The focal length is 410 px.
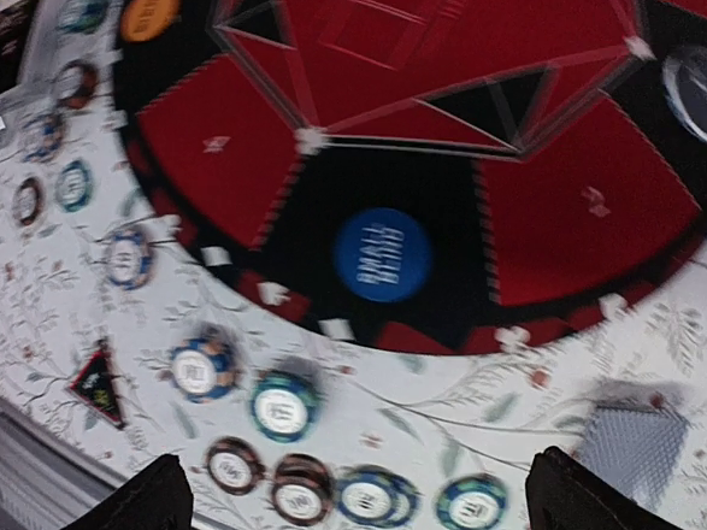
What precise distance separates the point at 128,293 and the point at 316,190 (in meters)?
0.148

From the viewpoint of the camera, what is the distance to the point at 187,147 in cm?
23.7

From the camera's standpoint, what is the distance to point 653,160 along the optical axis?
181 mm

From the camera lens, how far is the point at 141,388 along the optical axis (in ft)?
0.825

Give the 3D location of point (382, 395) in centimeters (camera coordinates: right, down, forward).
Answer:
(1.6, 7.2, 21.8)

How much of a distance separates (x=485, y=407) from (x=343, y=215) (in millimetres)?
130

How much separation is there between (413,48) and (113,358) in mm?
283

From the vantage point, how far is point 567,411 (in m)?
0.197

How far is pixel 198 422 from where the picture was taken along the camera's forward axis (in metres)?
0.243

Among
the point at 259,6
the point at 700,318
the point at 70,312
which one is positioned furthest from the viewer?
the point at 70,312

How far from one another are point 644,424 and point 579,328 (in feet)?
0.214

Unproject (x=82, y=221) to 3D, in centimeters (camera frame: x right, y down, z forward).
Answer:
(-20.2, -3.3, 26.0)

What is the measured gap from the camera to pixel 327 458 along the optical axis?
225mm

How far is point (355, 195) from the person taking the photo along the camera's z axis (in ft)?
0.707

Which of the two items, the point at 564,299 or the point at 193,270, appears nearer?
the point at 564,299

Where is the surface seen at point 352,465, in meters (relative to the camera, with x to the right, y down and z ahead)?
(-0.001, 0.118, 0.222)

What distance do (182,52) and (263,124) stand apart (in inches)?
3.56

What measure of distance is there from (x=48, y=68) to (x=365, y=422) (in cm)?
38.4

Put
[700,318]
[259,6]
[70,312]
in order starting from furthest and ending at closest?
[70,312], [259,6], [700,318]

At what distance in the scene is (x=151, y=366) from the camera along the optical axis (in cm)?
24.9

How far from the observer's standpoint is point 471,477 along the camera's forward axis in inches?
8.21

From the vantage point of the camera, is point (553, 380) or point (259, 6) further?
point (259, 6)

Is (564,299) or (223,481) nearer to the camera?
(564,299)
